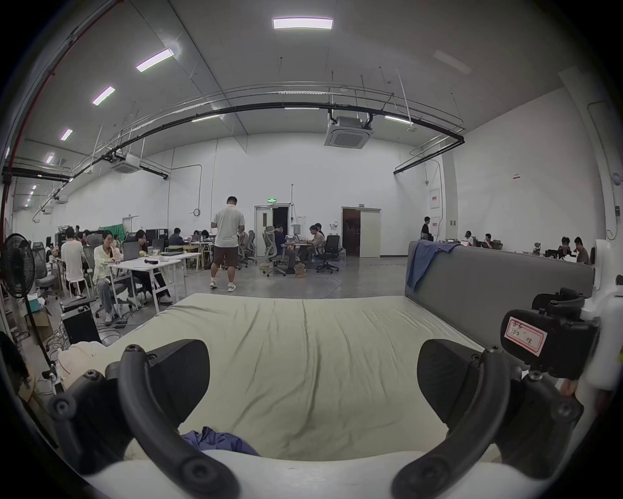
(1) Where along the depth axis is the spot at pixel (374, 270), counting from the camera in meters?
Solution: 5.19
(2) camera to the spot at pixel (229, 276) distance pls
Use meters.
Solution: 3.25
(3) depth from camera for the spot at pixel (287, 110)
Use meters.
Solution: 5.22
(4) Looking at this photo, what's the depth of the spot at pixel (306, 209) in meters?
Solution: 7.30
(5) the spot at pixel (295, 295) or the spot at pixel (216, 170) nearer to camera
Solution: spot at pixel (295, 295)
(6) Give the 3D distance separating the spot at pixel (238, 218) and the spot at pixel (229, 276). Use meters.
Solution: 1.10
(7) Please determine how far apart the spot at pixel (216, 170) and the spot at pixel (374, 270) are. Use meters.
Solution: 7.45
